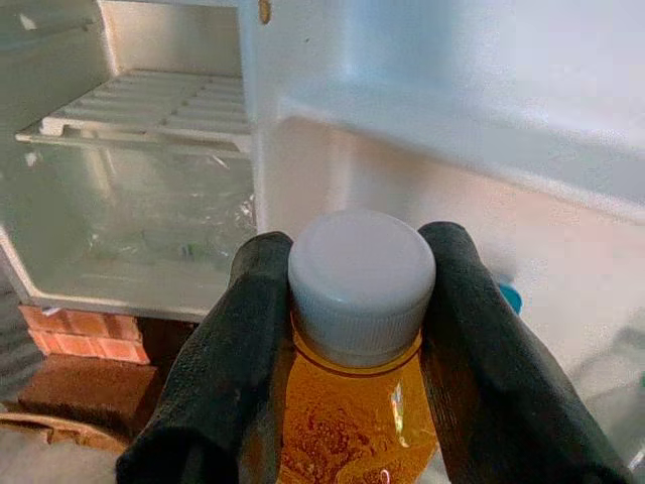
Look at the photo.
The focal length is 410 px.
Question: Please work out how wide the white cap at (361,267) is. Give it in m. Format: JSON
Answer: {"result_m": 0.025}

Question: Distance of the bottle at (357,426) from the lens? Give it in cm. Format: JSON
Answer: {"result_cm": 9.5}

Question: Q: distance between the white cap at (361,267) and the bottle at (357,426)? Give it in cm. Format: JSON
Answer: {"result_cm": 4.3}

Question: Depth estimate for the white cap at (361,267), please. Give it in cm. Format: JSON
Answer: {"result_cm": 7.6}

